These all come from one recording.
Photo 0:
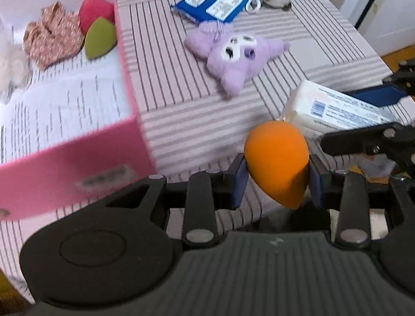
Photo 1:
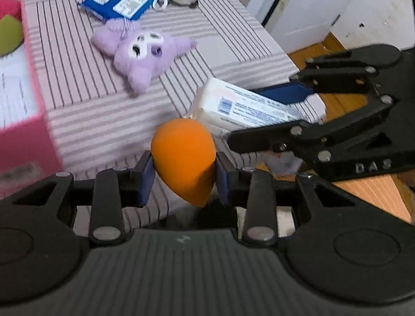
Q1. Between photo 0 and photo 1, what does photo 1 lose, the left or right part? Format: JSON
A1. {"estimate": "left"}

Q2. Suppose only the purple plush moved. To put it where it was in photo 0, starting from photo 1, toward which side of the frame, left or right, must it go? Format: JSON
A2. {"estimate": "right"}

